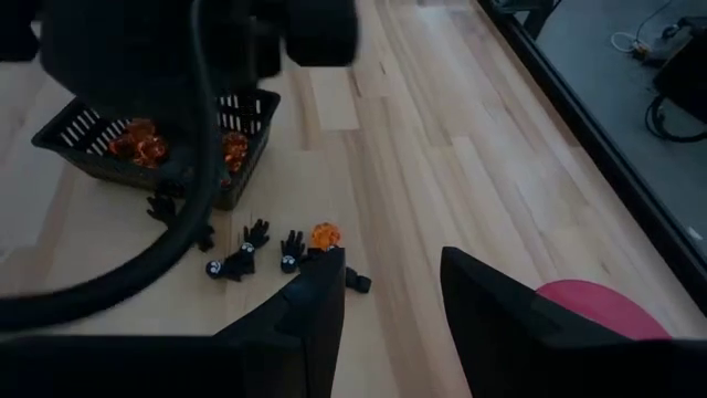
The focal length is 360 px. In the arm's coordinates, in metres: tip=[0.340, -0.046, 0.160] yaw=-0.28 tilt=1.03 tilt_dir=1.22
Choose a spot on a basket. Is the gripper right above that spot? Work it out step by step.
Basket: pixel (77, 134)
Going straight down, the gripper lands at: (343, 379)
Offset right in the image ≈ -0.225 m
Offset up in the image ≈ 0.167 m
Image right, in the arm's axes = (cos(yaw), sin(yaw)) = (cos(-0.28), sin(-0.28)) = (0.961, -0.276)
Image up, in the arm's axes = (-sin(yaw), cos(yaw)) = (0.276, 0.961)
Move = offset right × image right + offset up × image up = -0.225 × (0.961, -0.276) + 0.167 × (0.276, 0.961) = (-0.170, 0.223) m
Goal = tip + move = (0.340, -0.046) + (-0.170, 0.223) = (0.170, 0.177) m
Distance to move = √((-0.170)² + 0.223²) = 0.280 m
Lined up (within 0.02 m)? 0.280 ≥ 0.02, so no
